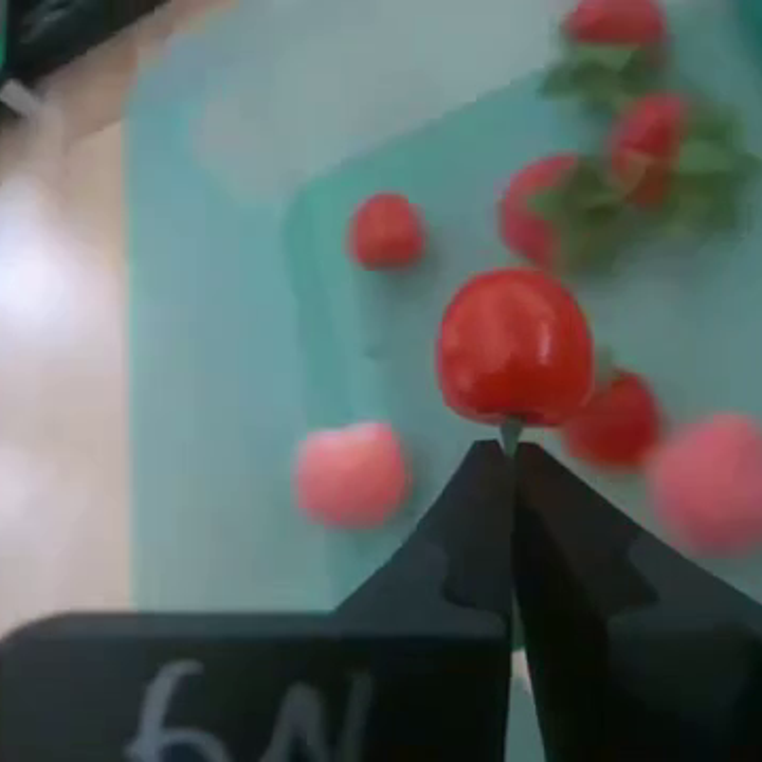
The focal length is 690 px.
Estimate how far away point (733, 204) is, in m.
0.190
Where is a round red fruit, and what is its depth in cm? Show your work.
Position in the image: (511, 346)
Edge pixels: (437, 347), (593, 347)
Size in the image = 593 − 437 = 156 px
Real size ≈ 2.3 cm
Distance from the camera = focal length × real size ÷ size in the image = 690 × 2.3 ÷ 156 = 10.2 cm
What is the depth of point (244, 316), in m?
0.252
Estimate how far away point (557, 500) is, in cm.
8.4
